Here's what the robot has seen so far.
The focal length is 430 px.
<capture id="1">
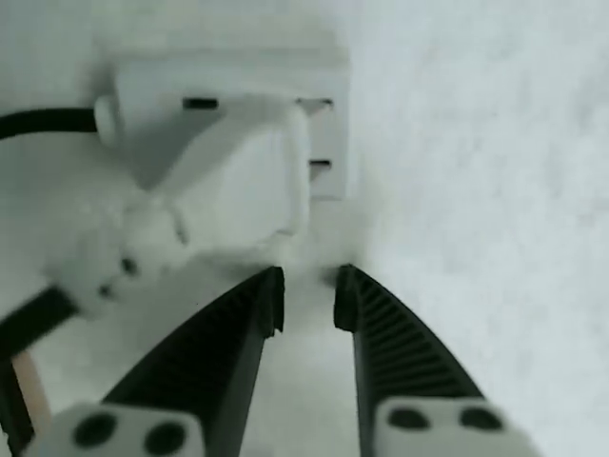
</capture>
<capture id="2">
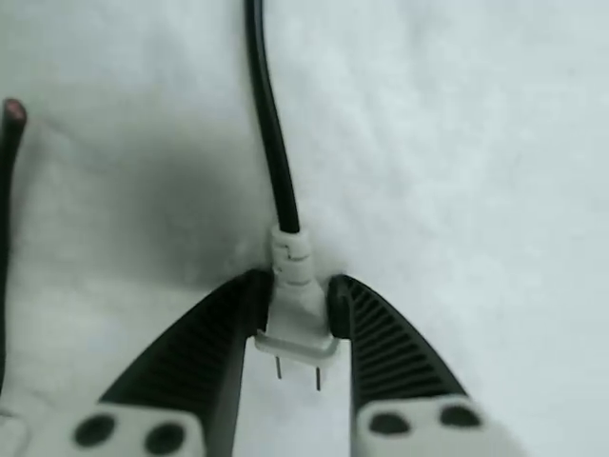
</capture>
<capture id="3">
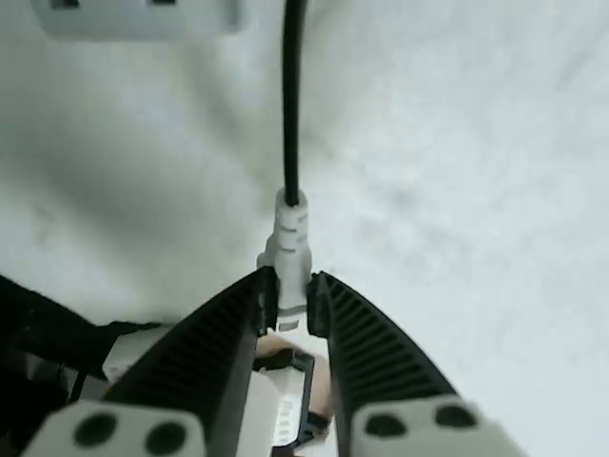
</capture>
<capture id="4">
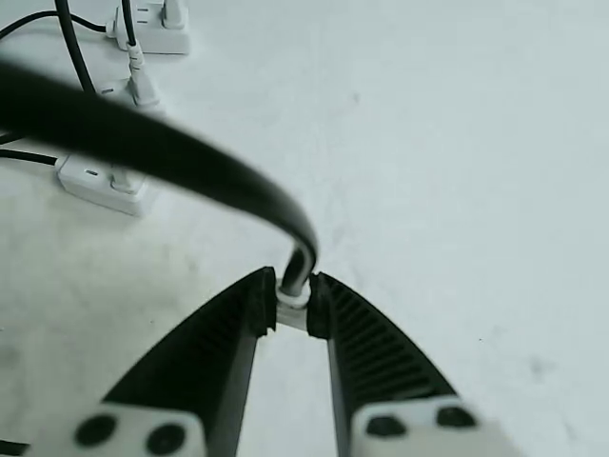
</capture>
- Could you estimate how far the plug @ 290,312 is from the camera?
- 136mm.
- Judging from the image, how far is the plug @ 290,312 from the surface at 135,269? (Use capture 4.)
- 131mm.
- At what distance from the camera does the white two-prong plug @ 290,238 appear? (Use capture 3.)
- 120mm.
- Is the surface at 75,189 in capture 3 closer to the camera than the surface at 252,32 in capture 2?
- No.
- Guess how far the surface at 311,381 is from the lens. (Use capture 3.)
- 213mm.
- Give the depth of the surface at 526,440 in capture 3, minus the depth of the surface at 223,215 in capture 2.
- 111mm.
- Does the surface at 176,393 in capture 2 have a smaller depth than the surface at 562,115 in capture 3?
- Yes.
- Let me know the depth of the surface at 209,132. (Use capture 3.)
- 127mm.
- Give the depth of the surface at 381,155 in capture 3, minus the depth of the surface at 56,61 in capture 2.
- 47mm.
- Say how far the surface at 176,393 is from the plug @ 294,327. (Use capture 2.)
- 42mm.
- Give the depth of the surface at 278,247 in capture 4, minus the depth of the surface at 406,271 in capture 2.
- 143mm.
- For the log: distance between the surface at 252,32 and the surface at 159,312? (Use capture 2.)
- 80mm.
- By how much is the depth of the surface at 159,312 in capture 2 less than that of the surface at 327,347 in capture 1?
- 29mm.
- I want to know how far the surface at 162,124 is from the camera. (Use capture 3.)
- 127mm.
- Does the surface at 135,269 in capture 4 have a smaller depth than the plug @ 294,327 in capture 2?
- No.
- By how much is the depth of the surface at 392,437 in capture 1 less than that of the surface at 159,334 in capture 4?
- 146mm.
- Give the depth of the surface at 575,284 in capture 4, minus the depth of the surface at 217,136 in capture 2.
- 185mm.
